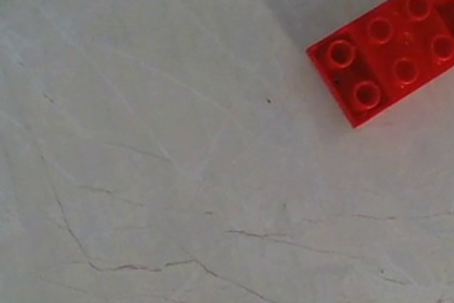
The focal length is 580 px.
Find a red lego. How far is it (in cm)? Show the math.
Location: (379, 58)
Edge pixels: (380, 5), (427, 81)
Span in the image = sqrt((427 - 380)^2 + (81 - 5)^2) = 89 px
Physical span ≈ 3.1 cm
Distance from the camera = focal length * physical span / span in the image = 580 * 3.1 / 89 = 20.2 cm
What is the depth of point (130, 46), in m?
0.206
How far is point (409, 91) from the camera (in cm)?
19.8
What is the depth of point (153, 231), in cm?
20.4
